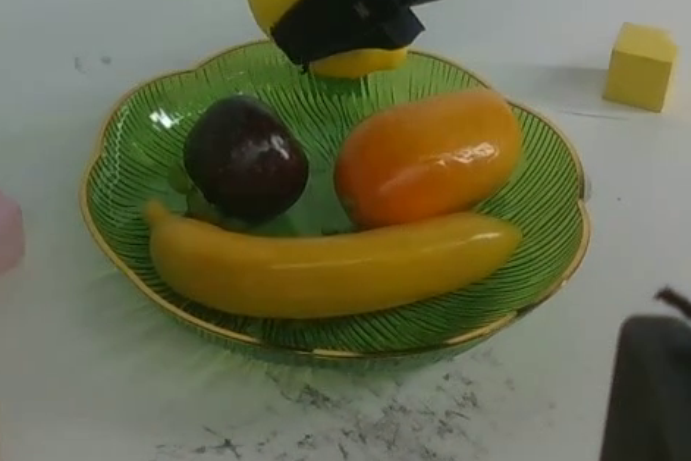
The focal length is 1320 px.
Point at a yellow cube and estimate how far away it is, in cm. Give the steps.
Position in the image: (643, 59)
Edge pixels: (632, 104), (651, 27)
Size in pixels = sqrt((651 - 632)**2 + (104 - 27)**2) = 79 px
Physical size ~ 4.7 cm
Depth = focal length * physical size / size in pixels = 1320 * 4.7 / 79 = 78.5 cm
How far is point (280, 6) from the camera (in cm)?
66.5
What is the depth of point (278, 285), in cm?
58.1
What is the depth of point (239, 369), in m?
0.604
